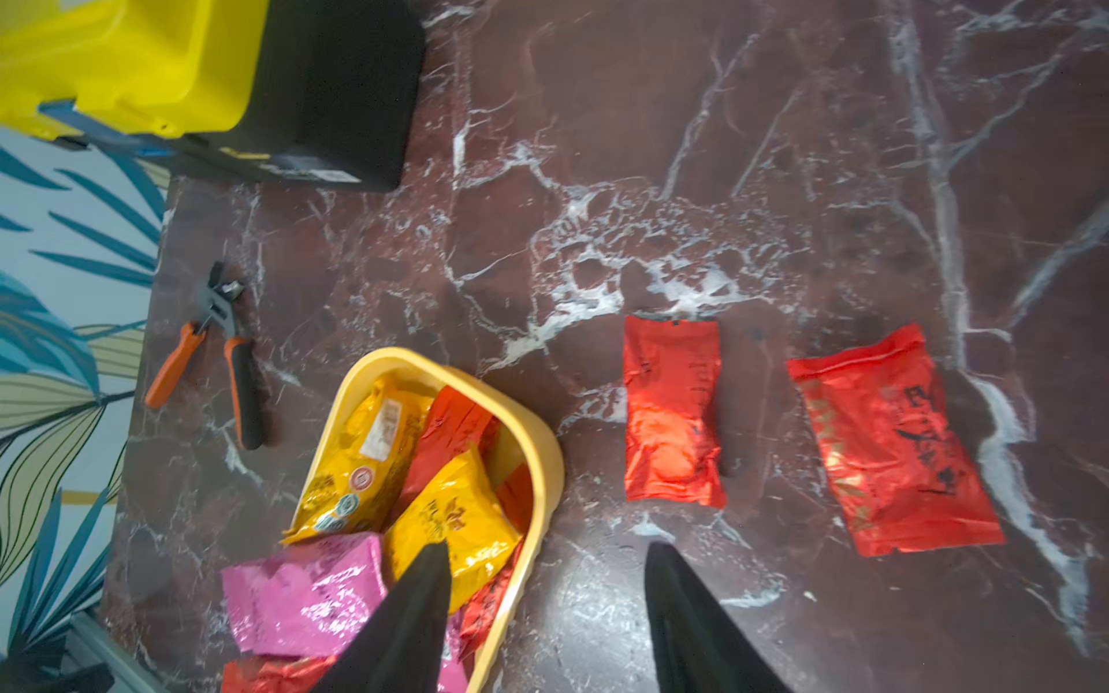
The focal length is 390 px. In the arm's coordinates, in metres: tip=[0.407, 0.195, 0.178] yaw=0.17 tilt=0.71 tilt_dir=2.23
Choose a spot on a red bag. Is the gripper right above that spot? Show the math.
Red bag: at (460, 427)
Where the gripper would land: (638, 472)
Gap right in the picture ≈ -0.120 m
Gap up in the picture ≈ 0.020 m
Picture right, in the arm's axes = (cos(yaw), sin(yaw)) = (cos(0.17), sin(0.17)) = (0.986, 0.169)
Picture up, in the arm's axes = (-sin(yaw), cos(yaw)) = (-0.169, 0.986)
Move = gap right * picture right + gap up * picture up = -0.120 * (0.986, 0.169) + 0.020 * (-0.169, 0.986) = (-0.122, -0.001) m
New position = tip + move = (0.407, 0.195) + (-0.122, -0.001) = (0.285, 0.194) m
Distance to move = sqrt((-0.122)^2 + (-0.001)^2) = 0.122 m
Lined up (within 0.02 m)? 0.122 >= 0.02, so no
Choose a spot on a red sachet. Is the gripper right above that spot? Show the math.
Red sachet: at (903, 477)
Where the gripper would land: (638, 472)
Gap right in the picture ≈ 0.117 m
Gap up in the picture ≈ 0.006 m
Picture right, in the arm's axes = (cos(yaw), sin(yaw)) = (cos(0.17), sin(0.17)) = (0.986, 0.169)
Picture up, in the arm's axes = (-sin(yaw), cos(yaw)) = (-0.169, 0.986)
Move = gap right * picture right + gap up * picture up = 0.117 * (0.986, 0.169) + 0.006 * (-0.169, 0.986) = (0.114, 0.026) m
New position = tip + move = (0.407, 0.195) + (0.114, 0.026) = (0.521, 0.221) m
Distance to move = sqrt(0.114^2 + 0.026^2) = 0.117 m
Lined up (within 0.02 m)? 0.117 >= 0.02, so no
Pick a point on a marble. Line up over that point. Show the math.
Marble: at (818, 174)
Where the gripper would land: (638, 472)
Gap right in the picture ≈ 0.103 m
Gap up in the picture ≈ 0.157 m
Picture right, in the arm's axes = (cos(yaw), sin(yaw)) = (cos(0.17), sin(0.17)) = (0.986, 0.169)
Picture up, in the arm's axes = (-sin(yaw), cos(yaw)) = (-0.169, 0.986)
Move = gap right * picture right + gap up * picture up = 0.103 * (0.986, 0.169) + 0.157 * (-0.169, 0.986) = (0.075, 0.172) m
New position = tip + move = (0.407, 0.195) + (0.075, 0.172) = (0.482, 0.367) m
Distance to move = sqrt(0.075^2 + 0.172^2) = 0.188 m
Lined up before the move (within 0.02 m)? 0.188 >= 0.02, so no
